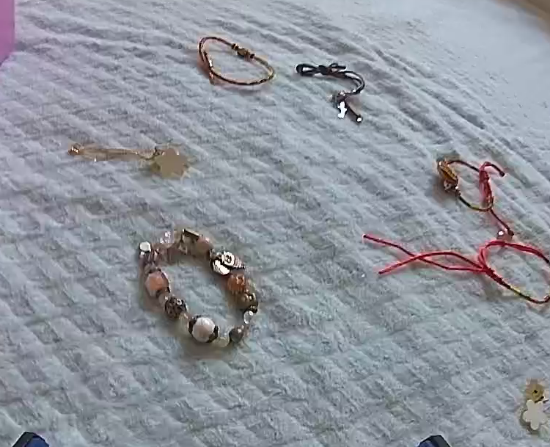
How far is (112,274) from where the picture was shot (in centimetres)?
23.0

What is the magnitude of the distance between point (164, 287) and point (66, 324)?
55mm

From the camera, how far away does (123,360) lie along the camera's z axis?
0.20 meters

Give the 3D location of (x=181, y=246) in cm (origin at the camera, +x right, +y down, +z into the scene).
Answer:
(-5.2, 1.2, 25.0)

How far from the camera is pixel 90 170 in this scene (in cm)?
27.4

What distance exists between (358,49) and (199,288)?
0.35 metres

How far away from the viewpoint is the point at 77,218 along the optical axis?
248mm

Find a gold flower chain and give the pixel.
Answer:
[138,156]

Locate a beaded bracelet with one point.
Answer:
[196,290]

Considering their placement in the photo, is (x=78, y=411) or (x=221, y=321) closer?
(x=78, y=411)

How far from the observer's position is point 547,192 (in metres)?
0.40

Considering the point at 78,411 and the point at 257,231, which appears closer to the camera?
the point at 78,411

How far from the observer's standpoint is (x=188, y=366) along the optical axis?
0.682 ft

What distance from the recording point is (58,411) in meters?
0.18

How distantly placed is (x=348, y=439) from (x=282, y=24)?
1.404 ft

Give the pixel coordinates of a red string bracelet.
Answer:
[488, 263]

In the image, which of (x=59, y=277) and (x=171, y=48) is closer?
(x=59, y=277)

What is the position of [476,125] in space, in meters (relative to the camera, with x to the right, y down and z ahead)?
(0.214, -0.112, 0.443)

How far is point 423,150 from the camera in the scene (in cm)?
37.4

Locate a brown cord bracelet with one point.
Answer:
(233, 59)

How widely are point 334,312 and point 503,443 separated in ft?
0.43

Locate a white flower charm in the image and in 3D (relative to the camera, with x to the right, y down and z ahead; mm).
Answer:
(534, 405), at (172, 107, 240)
